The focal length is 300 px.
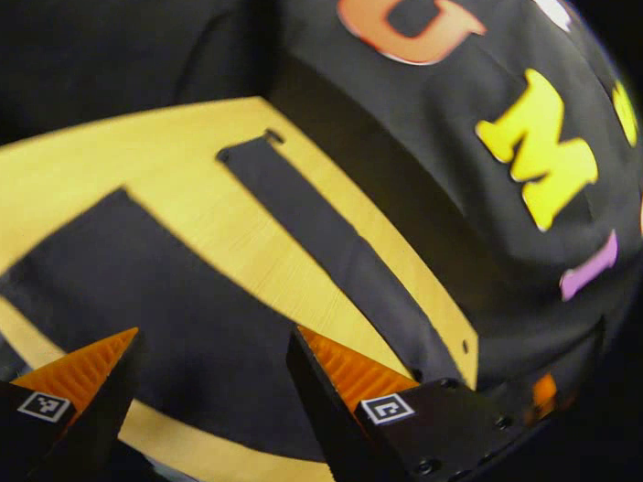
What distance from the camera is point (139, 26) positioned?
17.37 inches

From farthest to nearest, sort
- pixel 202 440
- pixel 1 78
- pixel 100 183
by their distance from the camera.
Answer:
pixel 1 78 > pixel 100 183 > pixel 202 440

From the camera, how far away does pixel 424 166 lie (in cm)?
71.9

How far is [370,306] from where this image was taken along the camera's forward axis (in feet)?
1.67

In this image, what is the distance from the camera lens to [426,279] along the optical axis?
0.83 metres

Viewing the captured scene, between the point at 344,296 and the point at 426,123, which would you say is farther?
the point at 426,123

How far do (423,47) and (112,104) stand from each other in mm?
908

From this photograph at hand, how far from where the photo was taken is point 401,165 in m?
0.74

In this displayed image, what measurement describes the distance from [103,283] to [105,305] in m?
0.03

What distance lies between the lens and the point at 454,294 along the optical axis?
92.6 cm

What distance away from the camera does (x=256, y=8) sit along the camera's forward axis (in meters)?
0.53

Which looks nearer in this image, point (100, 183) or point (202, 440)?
point (202, 440)

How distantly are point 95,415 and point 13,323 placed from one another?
180 mm

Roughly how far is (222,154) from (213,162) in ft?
0.11

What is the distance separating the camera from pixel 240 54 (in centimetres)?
63.6

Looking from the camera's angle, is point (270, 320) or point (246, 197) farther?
point (246, 197)

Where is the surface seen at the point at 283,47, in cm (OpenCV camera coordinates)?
(-5.6, -58.3, 62.4)

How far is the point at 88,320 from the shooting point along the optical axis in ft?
0.60

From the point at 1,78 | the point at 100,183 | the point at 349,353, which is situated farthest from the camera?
the point at 1,78

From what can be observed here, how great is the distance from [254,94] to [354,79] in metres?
0.32

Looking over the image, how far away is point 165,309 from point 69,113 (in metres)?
0.88

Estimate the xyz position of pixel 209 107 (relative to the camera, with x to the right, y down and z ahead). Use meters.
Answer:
(-0.216, -0.319, 0.519)

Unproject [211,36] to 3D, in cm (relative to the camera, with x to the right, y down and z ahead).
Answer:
(-23.7, -61.7, 55.6)
